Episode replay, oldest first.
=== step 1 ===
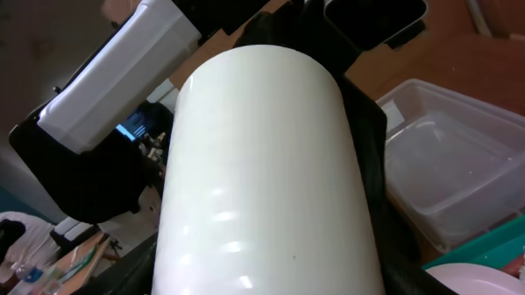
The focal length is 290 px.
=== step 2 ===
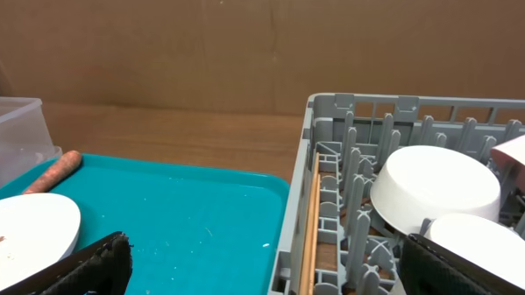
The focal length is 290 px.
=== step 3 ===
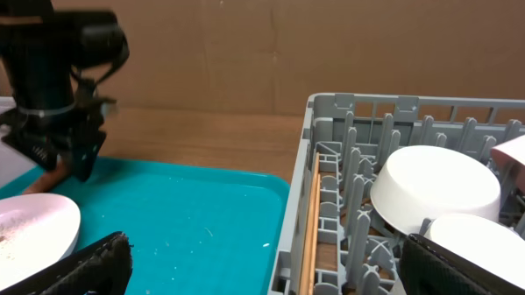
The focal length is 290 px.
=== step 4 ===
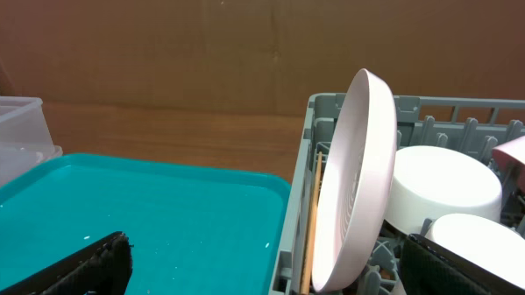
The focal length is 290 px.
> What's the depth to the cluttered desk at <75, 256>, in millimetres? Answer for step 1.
~1533 millimeters
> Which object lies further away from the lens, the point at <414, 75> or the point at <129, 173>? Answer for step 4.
the point at <414, 75>
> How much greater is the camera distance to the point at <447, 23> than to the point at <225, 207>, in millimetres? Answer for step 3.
~110 millimeters
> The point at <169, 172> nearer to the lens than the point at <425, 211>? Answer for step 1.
yes
